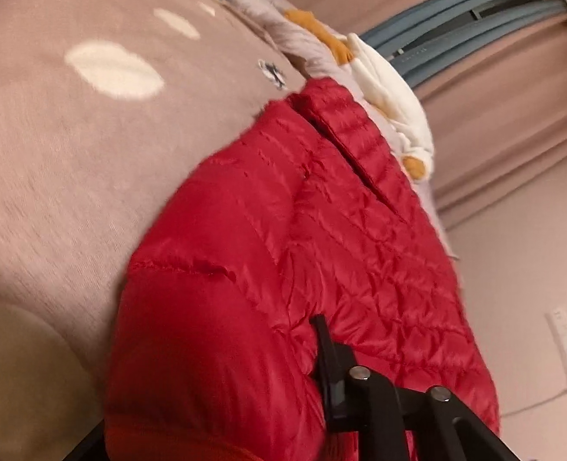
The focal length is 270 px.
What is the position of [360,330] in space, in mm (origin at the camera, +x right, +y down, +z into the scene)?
(41, 53, 131)

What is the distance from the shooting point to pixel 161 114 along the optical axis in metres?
0.131

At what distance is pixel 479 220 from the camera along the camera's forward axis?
1403 mm

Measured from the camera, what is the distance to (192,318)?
6.5cm

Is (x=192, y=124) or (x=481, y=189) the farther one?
(x=481, y=189)

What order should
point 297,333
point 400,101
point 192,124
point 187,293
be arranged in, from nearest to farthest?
point 187,293 → point 297,333 → point 192,124 → point 400,101

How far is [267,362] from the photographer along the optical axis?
6.7 cm

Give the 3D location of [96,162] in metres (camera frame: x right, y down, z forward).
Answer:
(-0.076, -0.029, 0.088)

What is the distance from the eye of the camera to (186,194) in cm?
10.6

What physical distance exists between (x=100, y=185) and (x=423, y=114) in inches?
39.62

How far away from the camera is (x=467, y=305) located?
1.079 meters

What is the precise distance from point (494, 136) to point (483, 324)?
1069 mm

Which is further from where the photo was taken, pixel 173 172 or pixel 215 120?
pixel 215 120

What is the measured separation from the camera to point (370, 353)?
12.8 centimetres

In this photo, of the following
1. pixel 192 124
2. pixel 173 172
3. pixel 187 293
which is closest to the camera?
pixel 187 293

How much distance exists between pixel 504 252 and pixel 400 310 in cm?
146.3

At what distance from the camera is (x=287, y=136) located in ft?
0.637

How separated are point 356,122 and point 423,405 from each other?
0.279 metres

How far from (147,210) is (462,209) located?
5.974 feet

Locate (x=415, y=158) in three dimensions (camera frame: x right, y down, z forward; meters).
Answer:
(0.445, -0.252, 0.813)

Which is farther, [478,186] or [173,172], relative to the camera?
[478,186]

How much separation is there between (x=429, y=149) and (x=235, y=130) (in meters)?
0.982

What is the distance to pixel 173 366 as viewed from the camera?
54 mm
